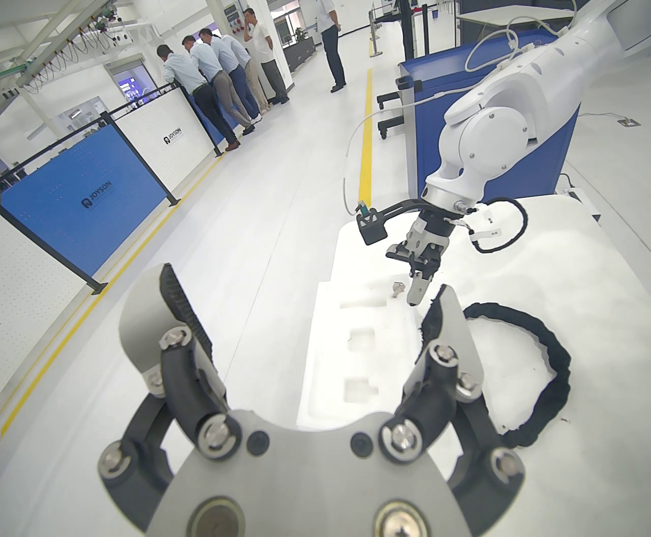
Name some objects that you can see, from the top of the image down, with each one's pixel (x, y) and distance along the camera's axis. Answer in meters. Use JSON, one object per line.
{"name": "white barrier panel", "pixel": [166, 131], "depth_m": 3.113}
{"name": "blue barrier panel", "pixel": [216, 137], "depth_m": 3.946}
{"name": "blue barrier panel", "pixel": [86, 201], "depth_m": 2.281}

